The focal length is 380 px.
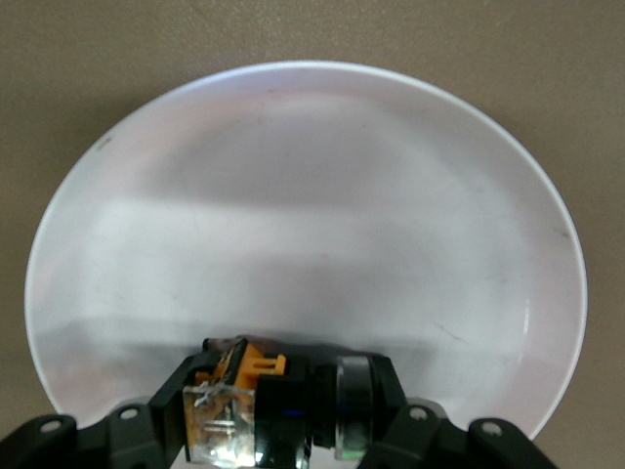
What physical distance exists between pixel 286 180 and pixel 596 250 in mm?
115

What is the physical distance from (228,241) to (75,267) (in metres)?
0.051

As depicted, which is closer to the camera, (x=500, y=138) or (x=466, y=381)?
(x=500, y=138)

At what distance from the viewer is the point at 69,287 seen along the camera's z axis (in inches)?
5.01

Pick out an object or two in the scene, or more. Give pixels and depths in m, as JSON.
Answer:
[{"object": "orange switch", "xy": [256, 405], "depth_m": 0.122}]

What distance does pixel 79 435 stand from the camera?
109mm

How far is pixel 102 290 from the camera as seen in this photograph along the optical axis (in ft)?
0.439

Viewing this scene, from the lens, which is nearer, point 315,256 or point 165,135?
point 165,135

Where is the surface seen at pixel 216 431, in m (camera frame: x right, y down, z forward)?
(-0.032, 0.064, 0.123)

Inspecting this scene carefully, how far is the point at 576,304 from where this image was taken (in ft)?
0.394

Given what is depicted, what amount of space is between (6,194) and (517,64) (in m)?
0.172

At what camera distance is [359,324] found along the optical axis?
0.474 ft

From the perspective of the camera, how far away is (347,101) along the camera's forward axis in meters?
0.109

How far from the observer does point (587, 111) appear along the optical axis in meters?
0.121

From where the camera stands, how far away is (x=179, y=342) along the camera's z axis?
145 mm

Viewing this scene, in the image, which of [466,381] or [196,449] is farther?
[466,381]

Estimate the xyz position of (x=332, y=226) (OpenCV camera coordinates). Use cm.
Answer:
(0.6, -0.3, 13.0)

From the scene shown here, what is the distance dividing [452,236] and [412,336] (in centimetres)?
4.3
